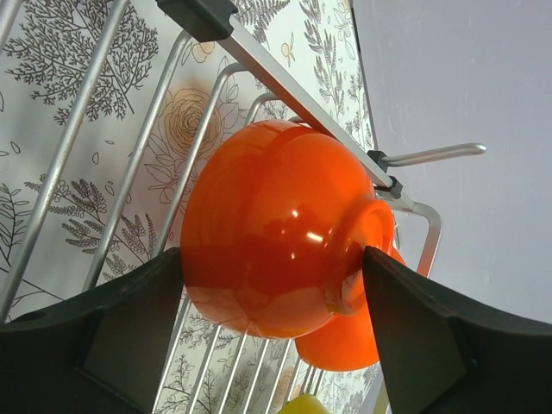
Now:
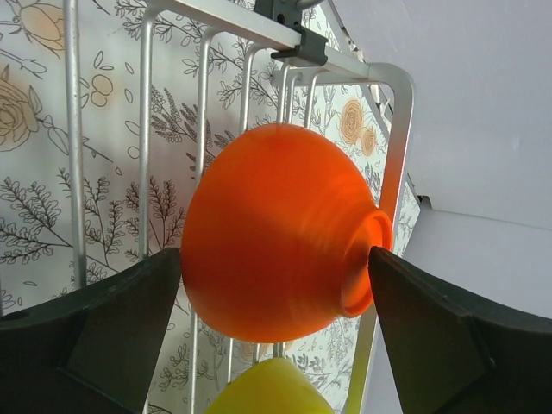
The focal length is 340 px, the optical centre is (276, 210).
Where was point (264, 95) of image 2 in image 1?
hidden
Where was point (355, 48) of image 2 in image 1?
hidden
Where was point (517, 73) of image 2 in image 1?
[492, 228]
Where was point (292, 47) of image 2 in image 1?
[388, 186]
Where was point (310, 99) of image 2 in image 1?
hidden
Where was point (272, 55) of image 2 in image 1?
[373, 187]
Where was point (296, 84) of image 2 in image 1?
hidden
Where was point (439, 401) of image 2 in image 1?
on the gripper
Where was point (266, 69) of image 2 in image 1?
hidden
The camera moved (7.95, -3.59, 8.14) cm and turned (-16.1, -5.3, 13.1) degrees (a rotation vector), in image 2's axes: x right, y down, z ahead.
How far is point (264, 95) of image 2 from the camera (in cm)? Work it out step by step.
In image 1: hidden, so can't triangulate
Depth ~ 21.8 cm
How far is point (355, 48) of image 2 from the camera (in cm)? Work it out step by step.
In image 1: hidden, so can't triangulate
Depth ~ 30.7 cm
